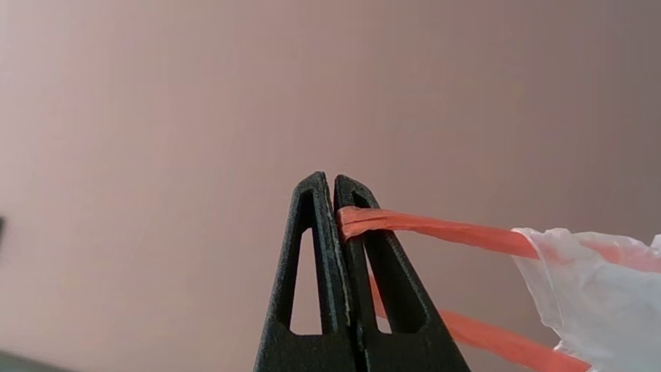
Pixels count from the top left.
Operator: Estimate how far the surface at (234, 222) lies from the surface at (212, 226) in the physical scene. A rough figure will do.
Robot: Around 4 cm.
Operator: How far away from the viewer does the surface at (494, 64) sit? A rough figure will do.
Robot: I'd say 81 cm.
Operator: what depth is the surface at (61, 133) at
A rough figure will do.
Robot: The surface at (61, 133) sits about 71 cm away.
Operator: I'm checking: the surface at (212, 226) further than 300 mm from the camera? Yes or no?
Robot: Yes.
